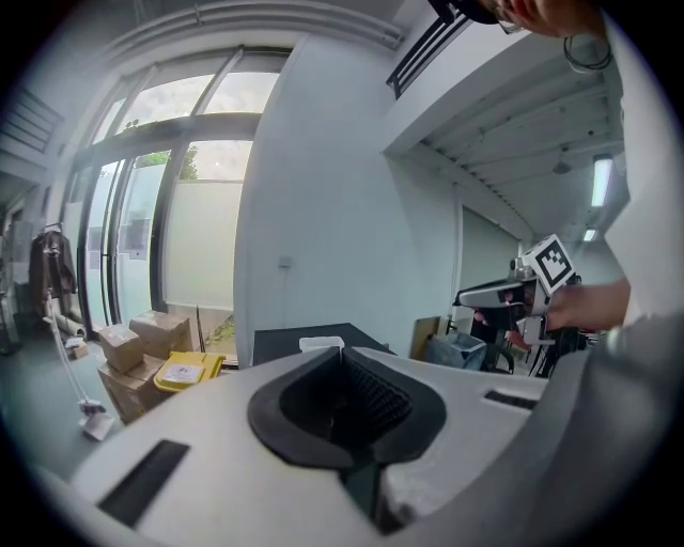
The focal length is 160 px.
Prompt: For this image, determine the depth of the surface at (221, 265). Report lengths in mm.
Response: Approximately 1290 millimeters.

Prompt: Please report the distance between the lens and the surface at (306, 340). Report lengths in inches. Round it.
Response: 24 inches.

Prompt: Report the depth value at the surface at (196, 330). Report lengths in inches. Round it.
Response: The depth is 43 inches.

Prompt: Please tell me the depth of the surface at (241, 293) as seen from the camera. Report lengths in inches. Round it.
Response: Roughly 42 inches from the viewpoint.

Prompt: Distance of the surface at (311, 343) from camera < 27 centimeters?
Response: No.

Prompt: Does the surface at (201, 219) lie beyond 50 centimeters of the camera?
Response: Yes.

